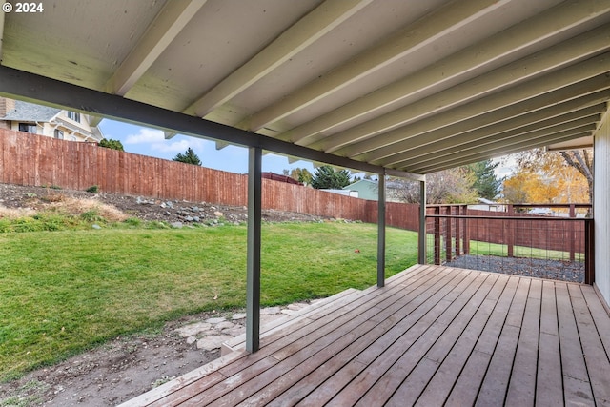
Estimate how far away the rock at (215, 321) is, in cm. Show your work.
Endpoints: (205, 320), (226, 320)
True size ≈ 28.4 cm
Size in the image = 226 - 205 = 21 px
Focal length ≈ 270 px
Depth = focal length · true size / size in the image = 270 · 28.4 / 21 = 365.1 cm
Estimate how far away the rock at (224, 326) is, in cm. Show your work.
Endpoints: (214, 328), (233, 323)
True size ≈ 26.3 cm
Size in the image = √((233 - 214)² + (328 - 323)²) = 20 px
Depth = focal length · true size / size in the image = 270 · 26.3 / 20 = 355.1 cm
